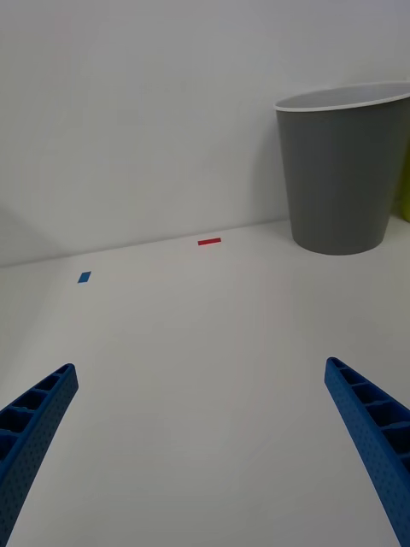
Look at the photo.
Q: Please tell me the depth of the gray bin at <346, 171> as seen from the camera. In centimetres, please. Return JSON.
A: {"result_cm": 45}
Q: Give me the range from the camera to the spot at <225, 270>. In centimetres, please. Return JSON.
A: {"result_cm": 56}
Q: the depth at the spot at <125, 259> (centimetres)? Return JSON.
A: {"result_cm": 65}
